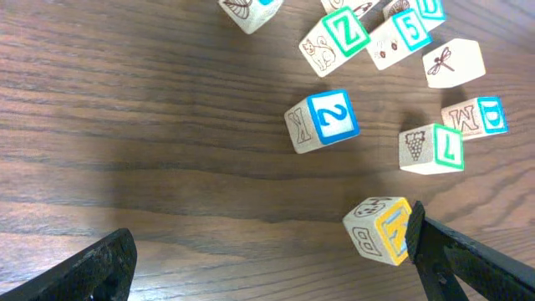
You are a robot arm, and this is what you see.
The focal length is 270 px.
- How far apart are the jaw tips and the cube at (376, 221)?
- around 9 cm
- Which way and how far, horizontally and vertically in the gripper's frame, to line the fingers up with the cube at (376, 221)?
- 6 cm right / 3 cm down
